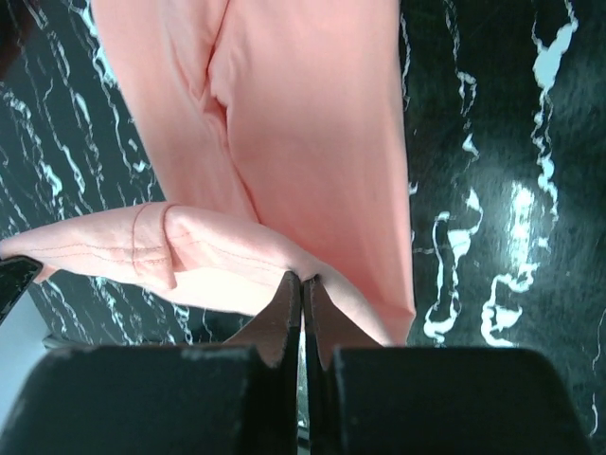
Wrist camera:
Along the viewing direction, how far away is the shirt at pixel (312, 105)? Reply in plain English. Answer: The shirt at pixel (312, 105) has a depth from the camera of 237 mm.
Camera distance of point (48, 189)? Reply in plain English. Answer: The photo places point (48, 189) at a depth of 439 mm.
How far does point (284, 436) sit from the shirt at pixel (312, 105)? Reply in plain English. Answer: The shirt at pixel (312, 105) and point (284, 436) are 206 mm apart.
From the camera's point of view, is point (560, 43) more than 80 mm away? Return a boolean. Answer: true
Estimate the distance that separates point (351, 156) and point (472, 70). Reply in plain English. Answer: The distance from point (351, 156) to point (472, 70) is 82 mm.
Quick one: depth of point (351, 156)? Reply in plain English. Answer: The camera sees point (351, 156) at a depth of 239 mm.
